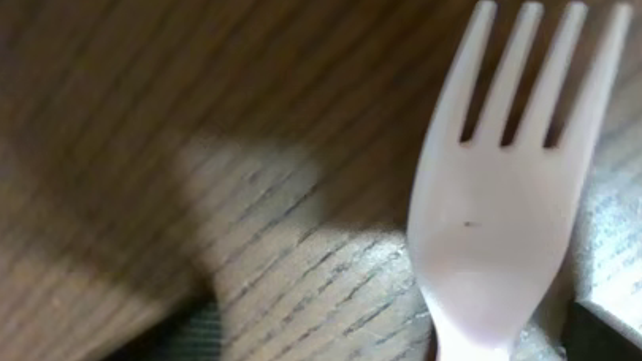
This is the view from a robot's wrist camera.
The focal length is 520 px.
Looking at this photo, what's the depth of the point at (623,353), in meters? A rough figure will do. 0.07
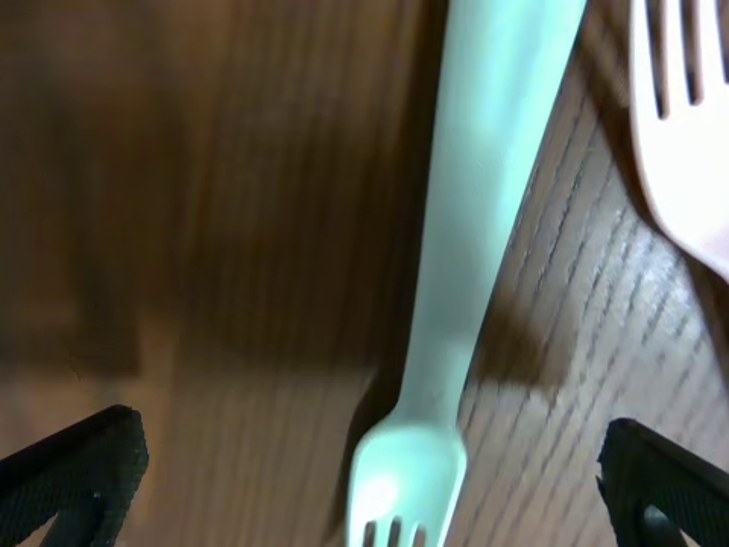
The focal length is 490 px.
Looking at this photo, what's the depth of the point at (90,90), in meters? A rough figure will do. 0.09
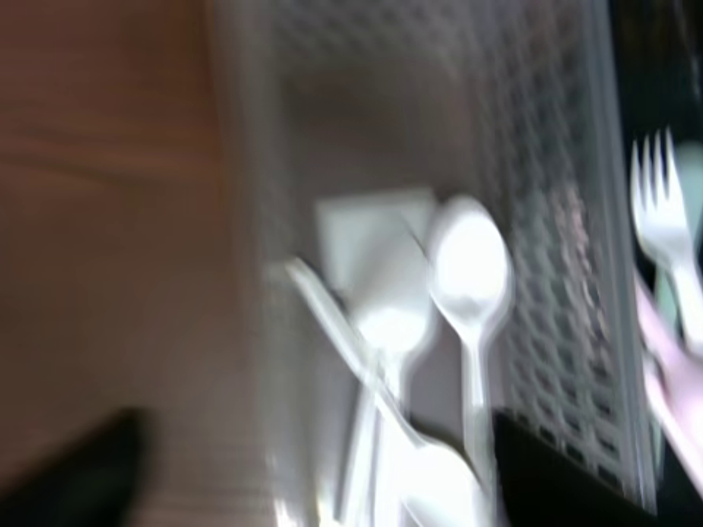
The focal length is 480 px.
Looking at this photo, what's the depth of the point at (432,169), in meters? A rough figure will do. 0.26
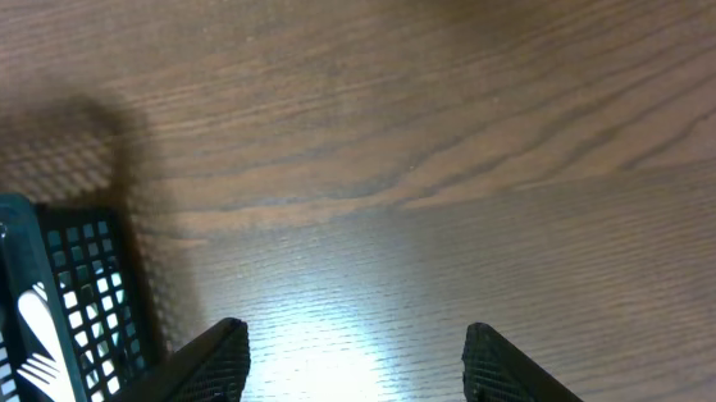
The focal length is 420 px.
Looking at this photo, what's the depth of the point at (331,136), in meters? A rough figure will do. 0.28
